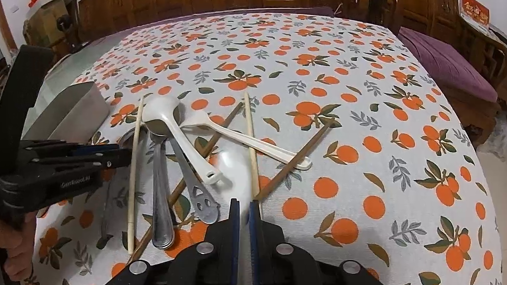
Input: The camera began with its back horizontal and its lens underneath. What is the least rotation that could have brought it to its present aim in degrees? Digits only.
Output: 42
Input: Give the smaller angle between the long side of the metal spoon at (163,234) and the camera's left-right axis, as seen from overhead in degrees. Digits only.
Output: 74
